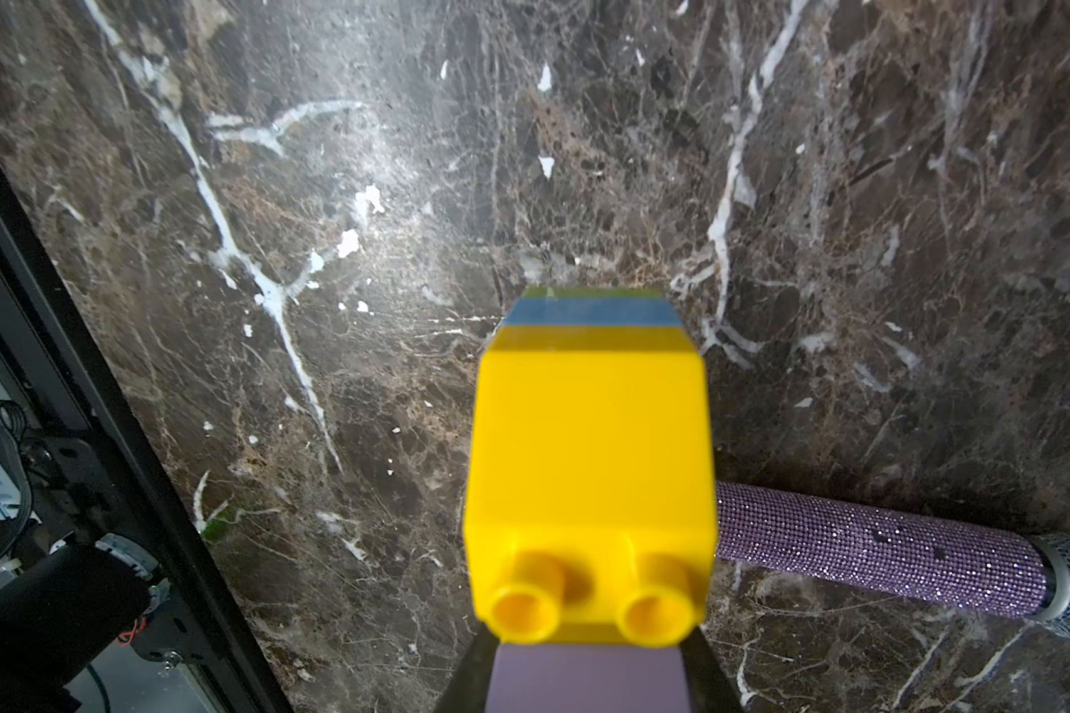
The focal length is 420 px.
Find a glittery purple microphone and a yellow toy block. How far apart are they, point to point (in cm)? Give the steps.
Glittery purple microphone: pixel (1060, 581), depth: about 20.4 cm
Yellow toy block: pixel (593, 489), depth: about 5.2 cm
Gap in the image plane: about 24.4 cm
Depth gap = 20.4 - 5.2 = 15.2 cm
Distance = sqrt(gap in the image plane^2 + depth gap^2) = sqrt(24.4^2 + 15.2^2) = 28.7 cm
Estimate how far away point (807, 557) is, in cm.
21.0
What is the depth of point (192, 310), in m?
0.219
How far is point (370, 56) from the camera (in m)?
0.167
